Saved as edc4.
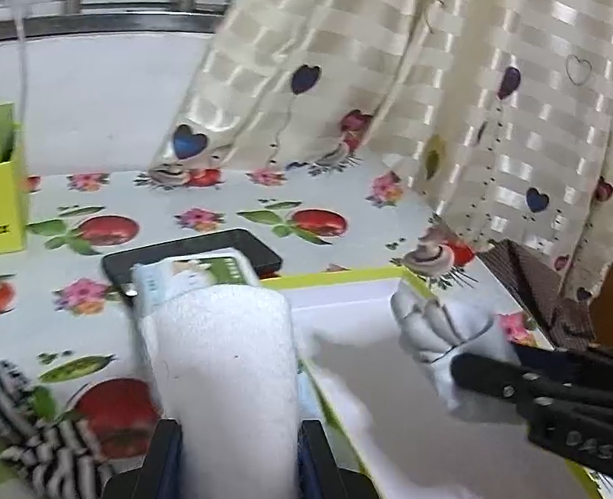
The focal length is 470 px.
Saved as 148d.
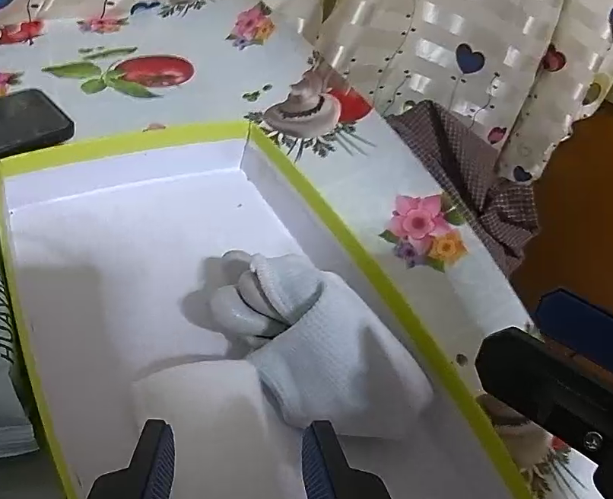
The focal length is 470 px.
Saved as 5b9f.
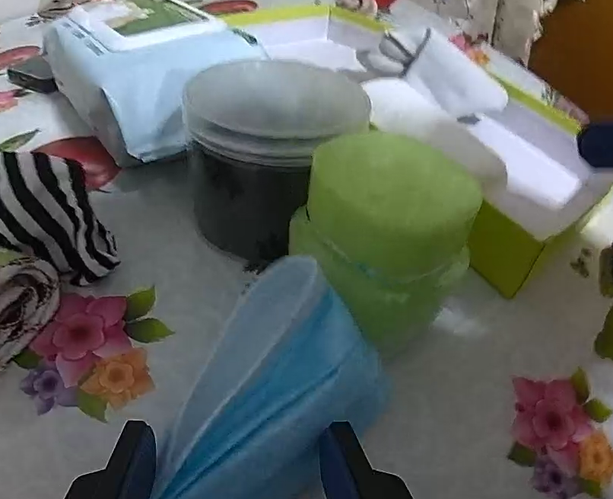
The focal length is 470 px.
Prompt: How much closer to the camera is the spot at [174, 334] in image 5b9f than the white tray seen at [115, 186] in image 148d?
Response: 0.093 meters

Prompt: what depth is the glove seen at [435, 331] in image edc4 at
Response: 0.232 meters

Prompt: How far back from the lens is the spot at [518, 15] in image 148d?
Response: 0.582 meters

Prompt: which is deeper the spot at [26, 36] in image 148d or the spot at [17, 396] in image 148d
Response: the spot at [26, 36] in image 148d

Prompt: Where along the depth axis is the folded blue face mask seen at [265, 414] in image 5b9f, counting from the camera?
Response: 0.108 meters

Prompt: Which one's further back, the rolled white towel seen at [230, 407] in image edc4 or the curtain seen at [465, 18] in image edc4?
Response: the curtain

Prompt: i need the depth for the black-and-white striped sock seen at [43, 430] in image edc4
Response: 0.199 meters

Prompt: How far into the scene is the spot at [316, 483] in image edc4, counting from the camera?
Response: 0.088 meters

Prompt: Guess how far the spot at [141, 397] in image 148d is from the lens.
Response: 0.156 meters

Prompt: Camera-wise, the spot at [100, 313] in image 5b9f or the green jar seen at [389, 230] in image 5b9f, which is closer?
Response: the green jar seen at [389, 230] in image 5b9f

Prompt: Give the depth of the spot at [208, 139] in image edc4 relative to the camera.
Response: 0.584 meters

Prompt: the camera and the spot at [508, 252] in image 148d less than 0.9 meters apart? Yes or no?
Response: yes

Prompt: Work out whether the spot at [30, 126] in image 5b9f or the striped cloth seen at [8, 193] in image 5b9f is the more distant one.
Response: the spot at [30, 126] in image 5b9f

